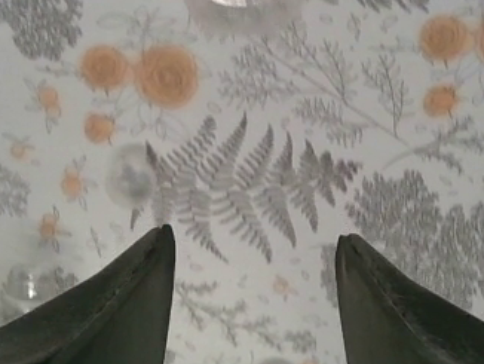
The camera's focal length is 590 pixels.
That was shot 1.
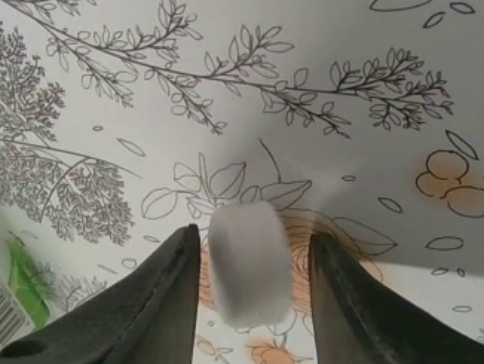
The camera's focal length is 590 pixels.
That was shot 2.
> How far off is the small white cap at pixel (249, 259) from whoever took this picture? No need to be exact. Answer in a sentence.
The depth is 0.15 meters.
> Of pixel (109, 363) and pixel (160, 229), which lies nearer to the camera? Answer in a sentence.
Pixel (109, 363) is nearer the lens.
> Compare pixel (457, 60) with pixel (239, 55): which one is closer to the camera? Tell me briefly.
Closer: pixel (457, 60)
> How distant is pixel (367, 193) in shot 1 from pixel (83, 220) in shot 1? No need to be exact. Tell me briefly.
Approximately 0.19 meters.
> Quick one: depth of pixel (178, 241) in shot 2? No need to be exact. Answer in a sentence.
Its depth is about 0.13 meters.
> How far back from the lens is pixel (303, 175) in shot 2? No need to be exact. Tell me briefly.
0.14 meters or so.
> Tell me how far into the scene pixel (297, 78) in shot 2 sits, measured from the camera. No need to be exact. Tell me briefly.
0.12 meters, roughly.
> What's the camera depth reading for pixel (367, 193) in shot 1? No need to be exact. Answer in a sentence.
It's about 0.38 meters away.
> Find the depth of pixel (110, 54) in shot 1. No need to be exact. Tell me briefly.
Somewhere near 0.38 meters.
